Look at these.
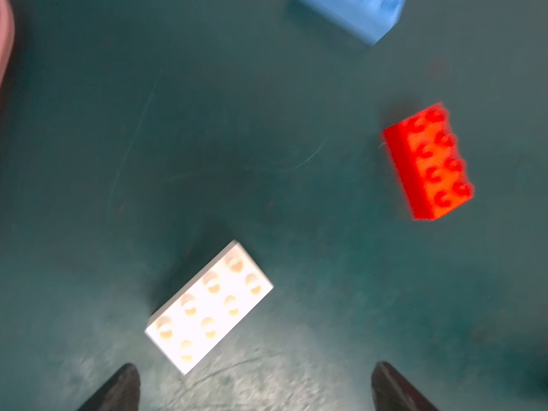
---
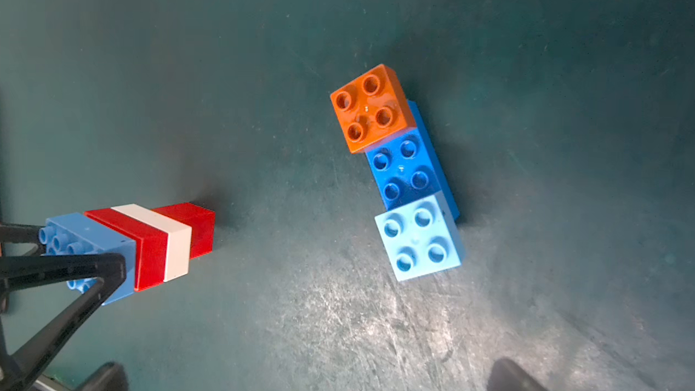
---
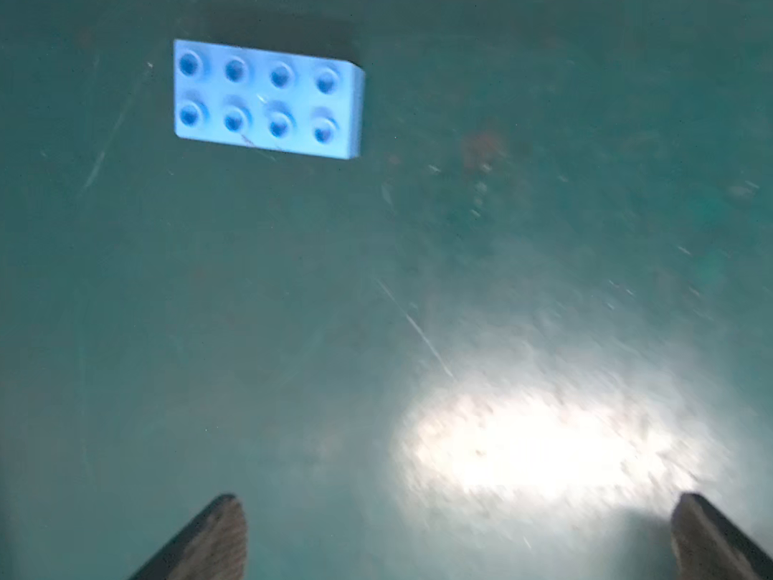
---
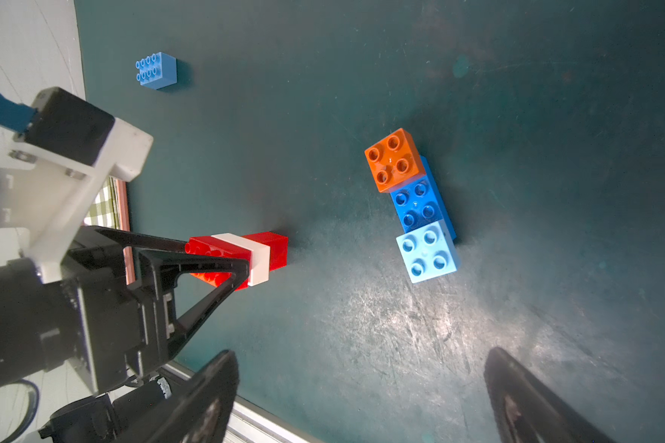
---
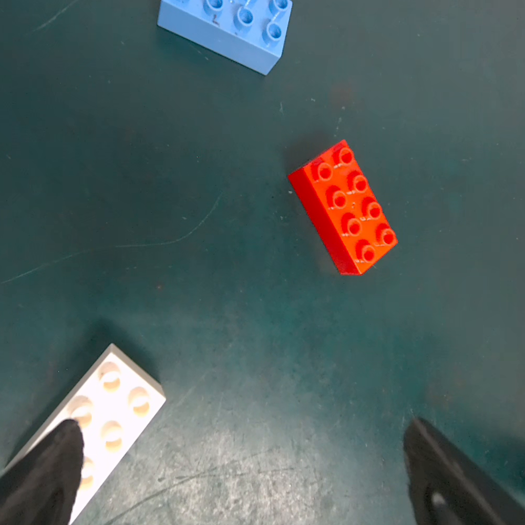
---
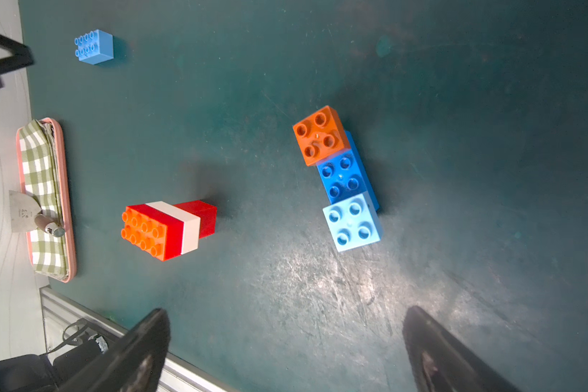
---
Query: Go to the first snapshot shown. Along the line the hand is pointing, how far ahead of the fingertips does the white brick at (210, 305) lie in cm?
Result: 5.3 cm
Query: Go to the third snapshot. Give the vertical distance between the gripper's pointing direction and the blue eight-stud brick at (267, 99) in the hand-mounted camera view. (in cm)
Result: Up by 5.9 cm
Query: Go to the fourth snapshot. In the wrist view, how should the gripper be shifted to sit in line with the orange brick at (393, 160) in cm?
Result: Right by 2.8 cm, then up by 4.5 cm
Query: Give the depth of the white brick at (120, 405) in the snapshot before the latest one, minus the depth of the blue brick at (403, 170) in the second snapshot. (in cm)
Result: -5.2 cm
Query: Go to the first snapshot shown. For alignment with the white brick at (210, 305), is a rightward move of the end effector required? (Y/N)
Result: N
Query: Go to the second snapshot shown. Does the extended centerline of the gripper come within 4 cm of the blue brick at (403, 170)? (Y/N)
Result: N
